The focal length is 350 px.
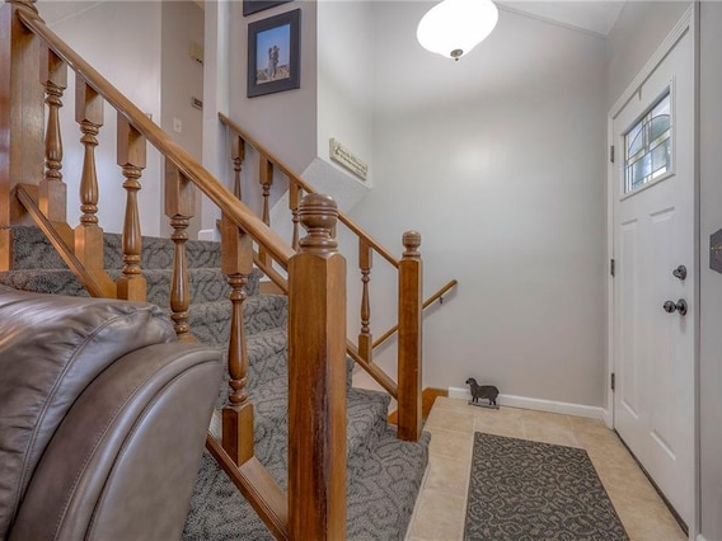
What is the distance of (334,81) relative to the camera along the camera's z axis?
233cm

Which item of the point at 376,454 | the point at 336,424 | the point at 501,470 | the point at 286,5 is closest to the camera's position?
the point at 336,424

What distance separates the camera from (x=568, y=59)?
244 cm

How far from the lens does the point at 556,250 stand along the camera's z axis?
247 centimetres

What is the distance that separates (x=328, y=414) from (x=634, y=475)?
1.90m

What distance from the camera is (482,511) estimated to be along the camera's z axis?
1.52 meters

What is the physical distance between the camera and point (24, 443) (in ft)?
1.66

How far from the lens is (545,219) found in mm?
2491

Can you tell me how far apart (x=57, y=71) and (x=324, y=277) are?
1.36 m

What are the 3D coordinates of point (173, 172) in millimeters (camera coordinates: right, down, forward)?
(-559, -293, 1038)

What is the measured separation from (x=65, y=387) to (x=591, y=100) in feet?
10.1

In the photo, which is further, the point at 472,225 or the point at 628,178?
the point at 472,225

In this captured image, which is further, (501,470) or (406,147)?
(406,147)

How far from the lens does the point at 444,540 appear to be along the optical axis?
4.53ft

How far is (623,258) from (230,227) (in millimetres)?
2266

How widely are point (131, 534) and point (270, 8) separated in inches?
105

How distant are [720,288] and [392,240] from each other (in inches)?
78.1

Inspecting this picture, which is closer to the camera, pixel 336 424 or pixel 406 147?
pixel 336 424

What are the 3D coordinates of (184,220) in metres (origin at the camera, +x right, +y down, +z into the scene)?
(-0.54, -0.15, 1.07)

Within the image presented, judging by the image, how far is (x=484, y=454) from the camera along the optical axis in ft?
6.41

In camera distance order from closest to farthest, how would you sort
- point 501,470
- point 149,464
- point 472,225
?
1. point 149,464
2. point 501,470
3. point 472,225

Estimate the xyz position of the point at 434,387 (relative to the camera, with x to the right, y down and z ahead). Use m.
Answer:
(0.58, 0.94, 2.77)

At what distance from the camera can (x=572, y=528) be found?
1.43 metres
